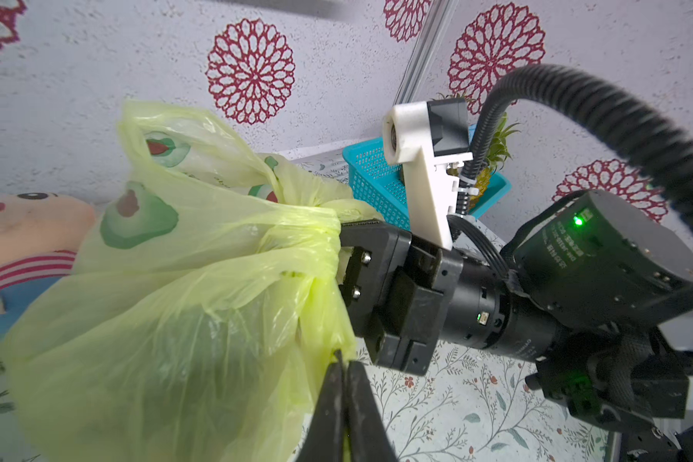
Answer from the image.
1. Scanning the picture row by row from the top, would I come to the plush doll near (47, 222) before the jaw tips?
yes
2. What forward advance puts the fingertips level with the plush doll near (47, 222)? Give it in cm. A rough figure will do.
19 cm
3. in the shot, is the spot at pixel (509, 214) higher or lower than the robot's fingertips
higher
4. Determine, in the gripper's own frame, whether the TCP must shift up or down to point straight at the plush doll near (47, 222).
down
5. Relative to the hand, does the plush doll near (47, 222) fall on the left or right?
left
